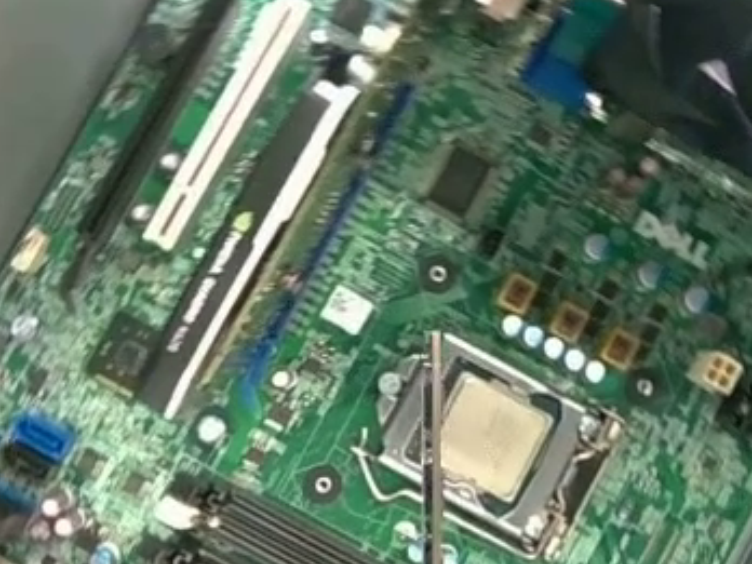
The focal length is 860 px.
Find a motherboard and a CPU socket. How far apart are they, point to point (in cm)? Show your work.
Motherboard: pixel (329, 165), depth ≈ 20.1 cm
CPU socket: pixel (526, 450), depth ≈ 26.4 cm
Offset in the image plane ≈ 9.6 cm
Depth offset = 26.4 - 20.1 = 6.3 cm
Straight-line distance = √(offset in the image plane² + depth offset²) = √(9.6² + 6.3²) = 11.5 cm
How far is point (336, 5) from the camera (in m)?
0.271
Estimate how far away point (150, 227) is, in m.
0.254
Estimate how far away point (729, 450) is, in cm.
27.3
